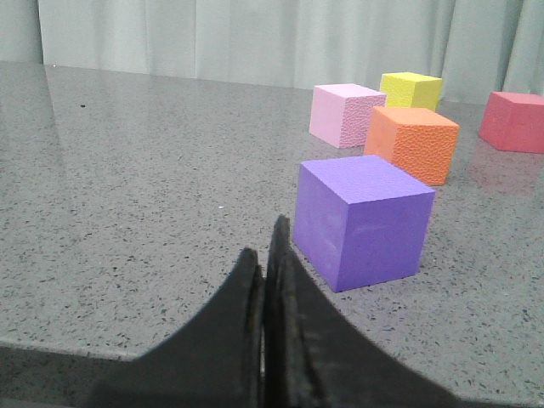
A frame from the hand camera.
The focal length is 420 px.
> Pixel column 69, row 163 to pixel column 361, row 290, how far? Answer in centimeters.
29.0 cm
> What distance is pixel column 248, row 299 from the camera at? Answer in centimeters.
9.2 cm
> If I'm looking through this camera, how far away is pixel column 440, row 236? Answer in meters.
0.313 m
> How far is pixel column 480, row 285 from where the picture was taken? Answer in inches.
10.3 in
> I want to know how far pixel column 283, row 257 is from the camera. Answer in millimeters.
110 mm
